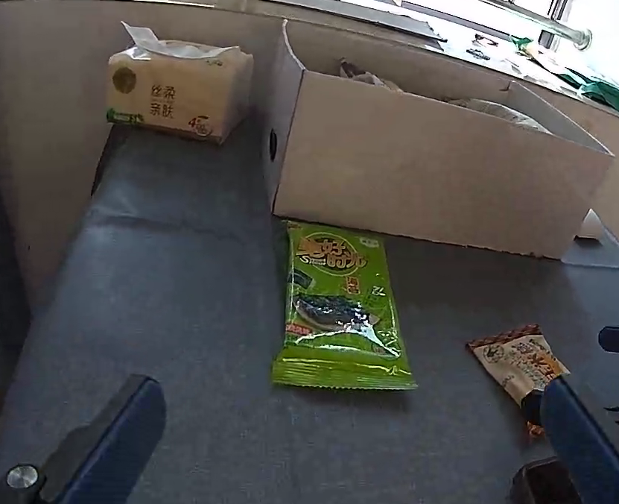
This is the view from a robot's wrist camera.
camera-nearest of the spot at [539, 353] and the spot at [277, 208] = spot at [539, 353]
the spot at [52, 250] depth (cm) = 64.6
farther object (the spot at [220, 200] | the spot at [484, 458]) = spot at [220, 200]
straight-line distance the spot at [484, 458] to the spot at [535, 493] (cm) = 3.7
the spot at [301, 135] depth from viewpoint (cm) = 32.0
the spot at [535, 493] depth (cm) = 18.5
